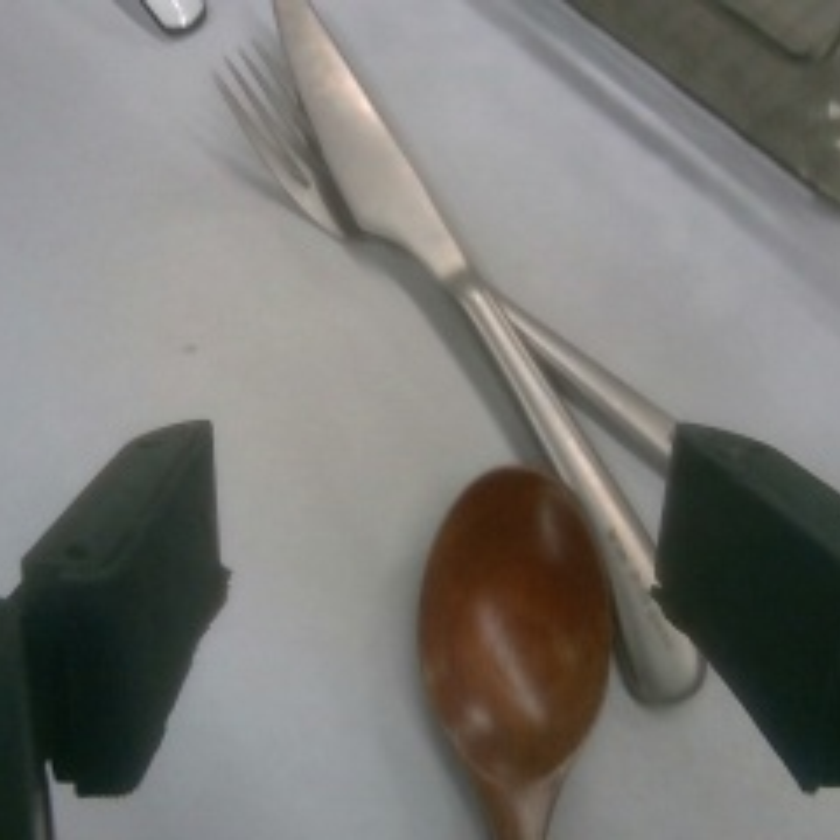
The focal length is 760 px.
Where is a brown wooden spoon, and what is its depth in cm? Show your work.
Position in the image: (512, 621)
Edges: (418, 652), (610, 652)
Apparent size = 610 - 418 = 192 px
Real size ~ 4.1 cm
Distance from the camera = focal length * real size / apparent size = 760 * 4.1 / 192 = 16.2 cm
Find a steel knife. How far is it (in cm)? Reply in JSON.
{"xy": [383, 180], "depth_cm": 20.6}
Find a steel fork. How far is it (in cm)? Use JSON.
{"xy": [267, 106], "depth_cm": 23.4}
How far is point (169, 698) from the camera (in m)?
0.082
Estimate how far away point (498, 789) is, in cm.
15.3
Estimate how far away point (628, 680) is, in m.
0.170
